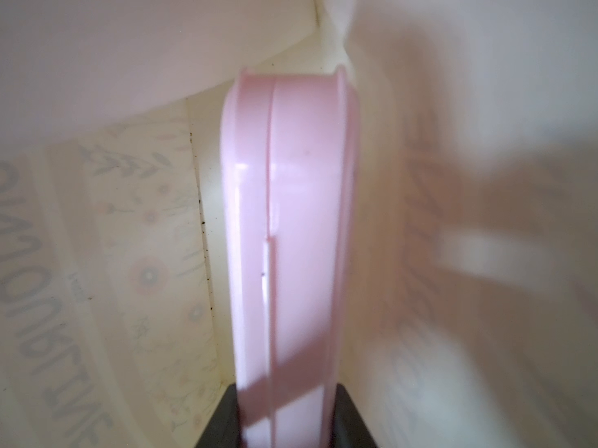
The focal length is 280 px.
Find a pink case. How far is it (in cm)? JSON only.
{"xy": [288, 116], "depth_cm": 6.3}
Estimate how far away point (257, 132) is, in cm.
6.2
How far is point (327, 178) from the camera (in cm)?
6.4
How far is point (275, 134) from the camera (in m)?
0.062
